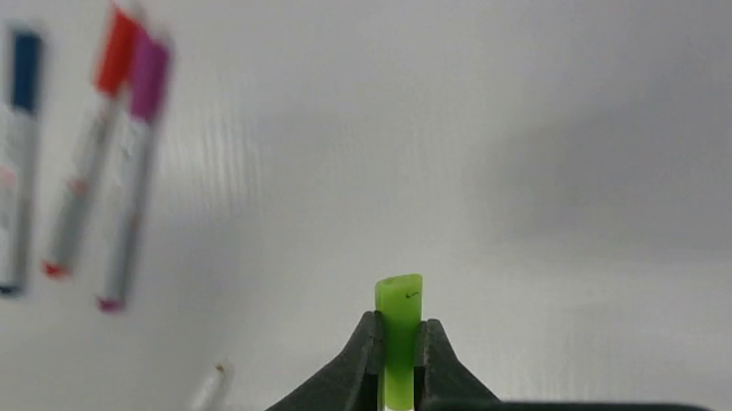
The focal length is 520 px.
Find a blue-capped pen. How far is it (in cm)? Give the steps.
Location: (18, 139)
Opposite edges: (8, 294), (28, 29)
Size in the image = √((28 - 8)² + (294 - 29)²) = 266 px
Physical size ≈ 14.1 cm
Distance = focal length × physical size / size in the image = 520 × 14.1 / 266 = 27.6 cm
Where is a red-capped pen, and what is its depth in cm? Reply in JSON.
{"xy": [98, 126], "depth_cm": 26.3}
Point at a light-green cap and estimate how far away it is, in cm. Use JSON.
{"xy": [398, 293], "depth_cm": 14.0}
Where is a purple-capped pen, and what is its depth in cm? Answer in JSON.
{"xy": [134, 165], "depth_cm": 25.6}
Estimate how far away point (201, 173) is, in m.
0.257
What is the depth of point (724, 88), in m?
0.211
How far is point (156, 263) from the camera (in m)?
0.265
